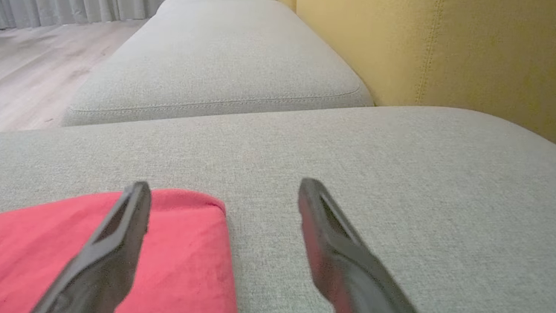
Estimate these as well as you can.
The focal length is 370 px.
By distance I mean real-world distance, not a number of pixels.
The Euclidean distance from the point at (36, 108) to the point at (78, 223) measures 1.576 metres.
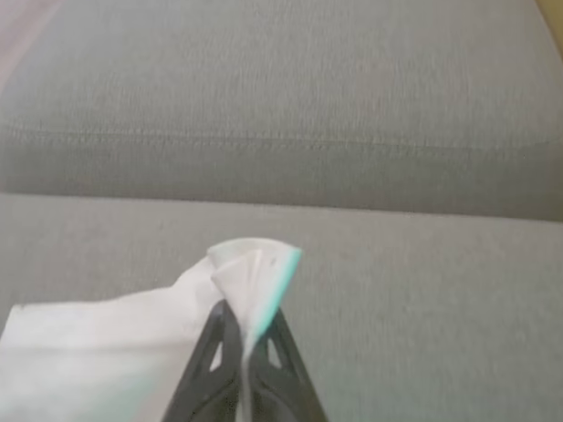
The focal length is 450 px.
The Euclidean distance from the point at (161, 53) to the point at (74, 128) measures 0.105 metres.
